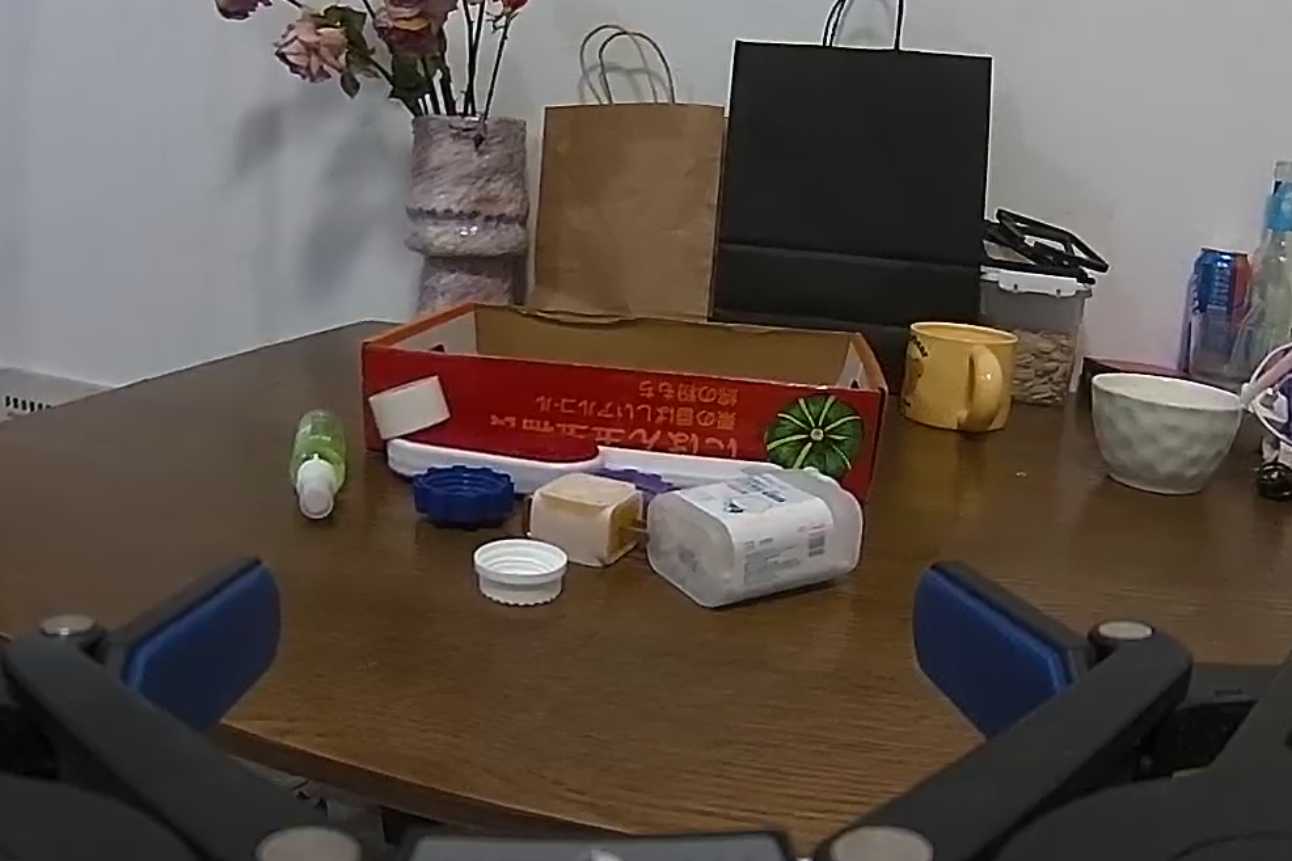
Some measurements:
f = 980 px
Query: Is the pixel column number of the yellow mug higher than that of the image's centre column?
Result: yes
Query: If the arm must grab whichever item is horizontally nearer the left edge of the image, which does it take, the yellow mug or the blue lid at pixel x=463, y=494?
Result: the blue lid
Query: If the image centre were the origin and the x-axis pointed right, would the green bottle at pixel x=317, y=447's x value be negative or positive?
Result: negative
